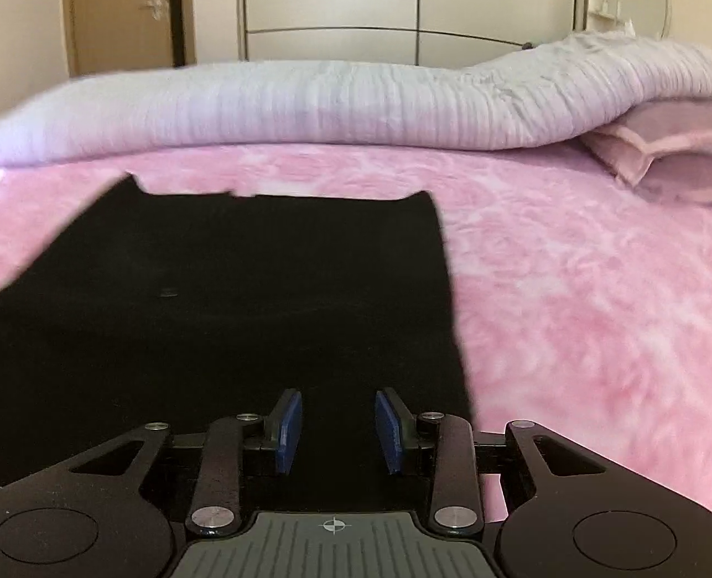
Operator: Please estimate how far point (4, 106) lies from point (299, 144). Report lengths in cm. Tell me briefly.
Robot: Estimated: 202.3 cm.
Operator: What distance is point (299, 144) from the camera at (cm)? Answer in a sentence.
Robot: Point (299, 144) sits about 65.9 cm away.
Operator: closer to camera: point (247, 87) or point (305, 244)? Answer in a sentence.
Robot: Pretty sure it's point (305, 244).
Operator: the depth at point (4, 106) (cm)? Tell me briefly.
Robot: Maybe 141.2 cm.
